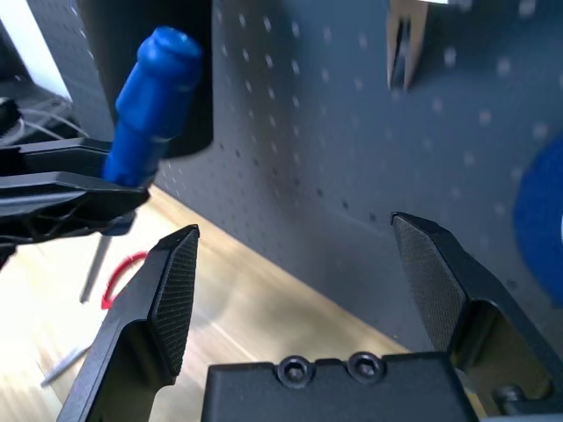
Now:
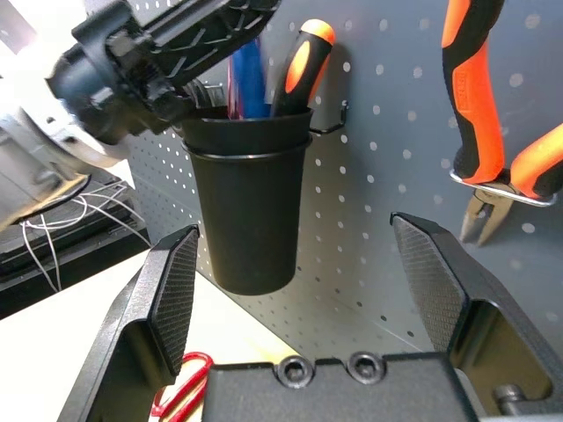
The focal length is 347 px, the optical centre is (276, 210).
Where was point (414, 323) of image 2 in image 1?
[360, 192]
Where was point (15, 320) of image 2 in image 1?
out of view
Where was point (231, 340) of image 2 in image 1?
hidden
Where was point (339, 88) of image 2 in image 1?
out of view
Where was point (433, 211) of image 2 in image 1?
[372, 54]
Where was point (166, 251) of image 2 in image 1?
on the gripper
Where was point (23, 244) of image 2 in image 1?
out of view
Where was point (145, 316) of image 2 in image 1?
on the gripper
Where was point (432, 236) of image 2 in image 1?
on the gripper
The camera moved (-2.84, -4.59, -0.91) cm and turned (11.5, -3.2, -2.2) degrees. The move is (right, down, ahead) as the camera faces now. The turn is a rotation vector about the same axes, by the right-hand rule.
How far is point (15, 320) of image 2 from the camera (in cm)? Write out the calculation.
Match in image 1: out of view, so can't triangulate
Estimated depth: about 45.7 cm
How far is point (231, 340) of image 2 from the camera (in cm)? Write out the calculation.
Match in image 1: hidden, so can't triangulate
Estimated depth: about 43.1 cm
